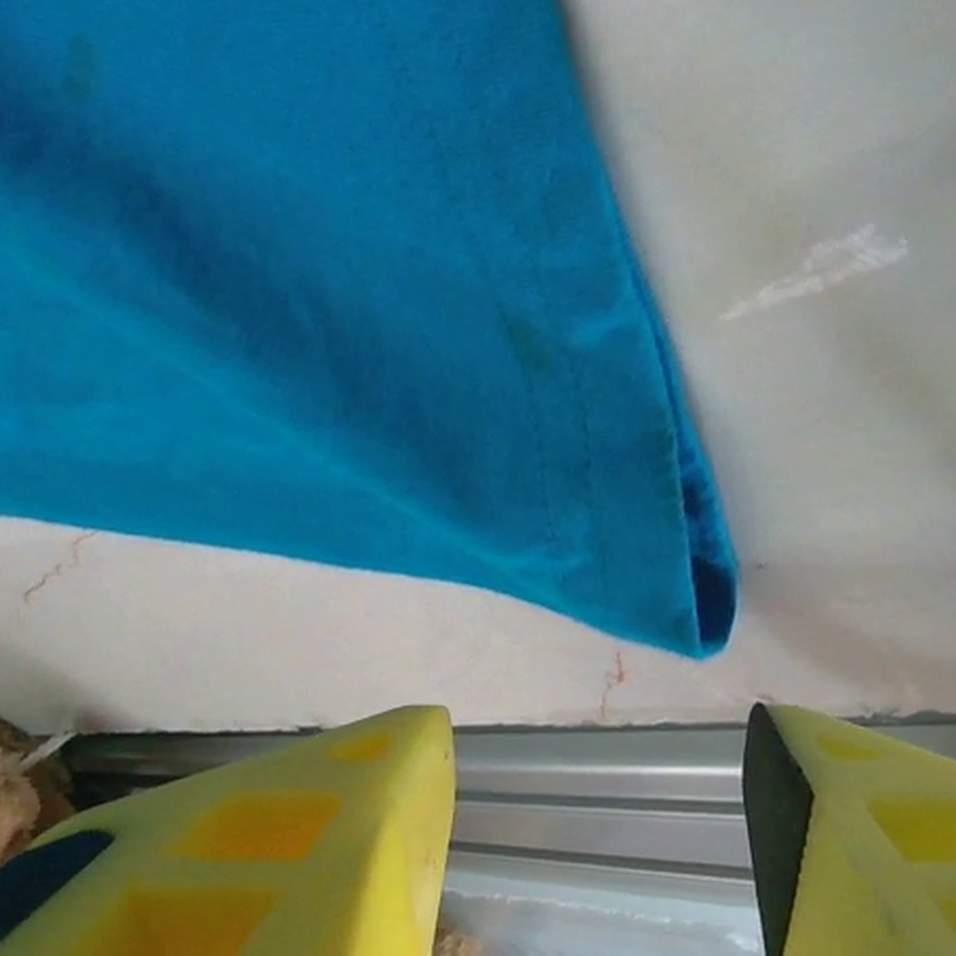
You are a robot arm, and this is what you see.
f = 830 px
The remaining forward travel before the fingers are even with the cloth near [285, 281] is 4.8cm.
The side of the gripper that the cloth near [285, 281] is on is the left.
